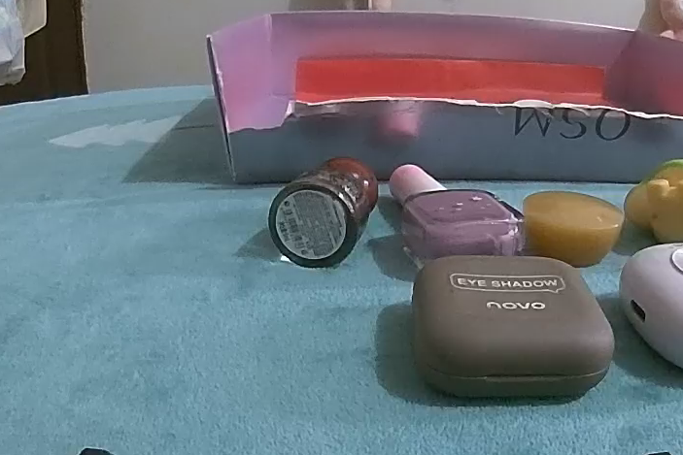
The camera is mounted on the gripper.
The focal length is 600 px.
Find the true width of the grey eyeshadow case at <499, 323>. Roughly is fine.
Around 5 cm, I'd say.
